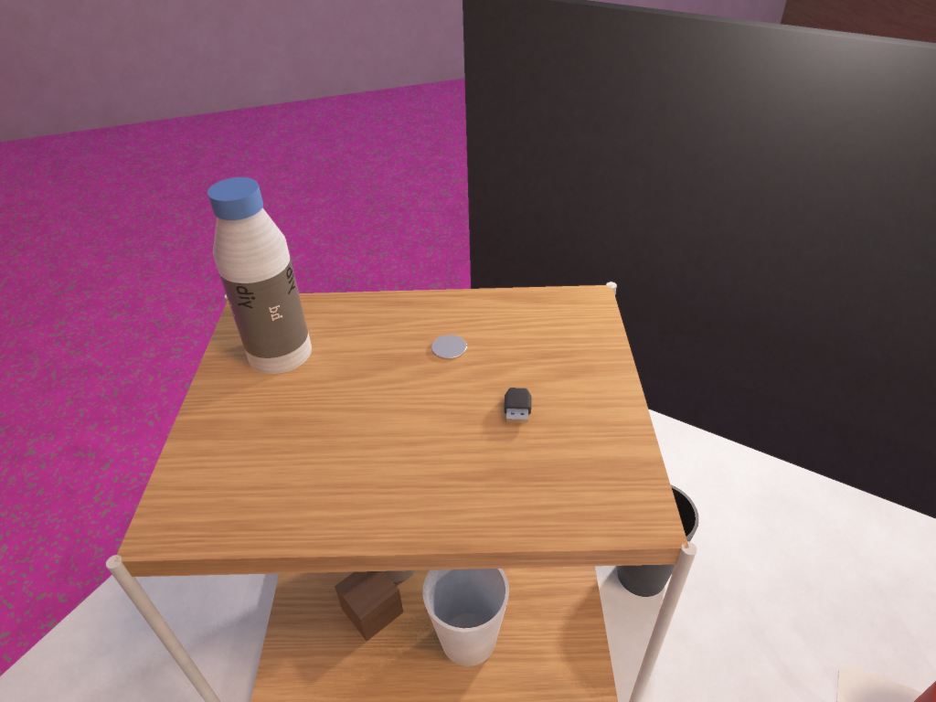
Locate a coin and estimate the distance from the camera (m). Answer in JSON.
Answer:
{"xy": [449, 346], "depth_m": 0.484}

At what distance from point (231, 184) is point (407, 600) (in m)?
0.418

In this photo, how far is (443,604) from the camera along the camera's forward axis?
591 millimetres

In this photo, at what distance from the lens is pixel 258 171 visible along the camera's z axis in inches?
111.89

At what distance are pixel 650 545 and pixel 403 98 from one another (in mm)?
3411

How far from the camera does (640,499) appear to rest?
15.03 inches

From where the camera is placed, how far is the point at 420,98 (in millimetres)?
3424

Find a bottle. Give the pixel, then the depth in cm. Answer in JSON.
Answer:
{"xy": [258, 278], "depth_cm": 41.7}

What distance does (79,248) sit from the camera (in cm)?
241.3

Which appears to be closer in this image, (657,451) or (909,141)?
(657,451)

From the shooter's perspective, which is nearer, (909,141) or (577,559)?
(577,559)

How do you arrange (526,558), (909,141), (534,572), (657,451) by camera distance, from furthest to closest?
(909,141) > (534,572) > (657,451) > (526,558)

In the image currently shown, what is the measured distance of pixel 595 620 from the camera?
2.007 feet

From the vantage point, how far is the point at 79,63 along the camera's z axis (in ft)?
9.995

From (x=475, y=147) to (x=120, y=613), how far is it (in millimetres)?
762

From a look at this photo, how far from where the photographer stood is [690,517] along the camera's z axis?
1.965 ft

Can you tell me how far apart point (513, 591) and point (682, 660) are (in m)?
0.163

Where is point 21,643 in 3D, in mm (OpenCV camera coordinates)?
(-885, 580, 1308)

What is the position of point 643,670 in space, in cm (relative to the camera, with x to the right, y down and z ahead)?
(12.1, 21.9, 45.3)
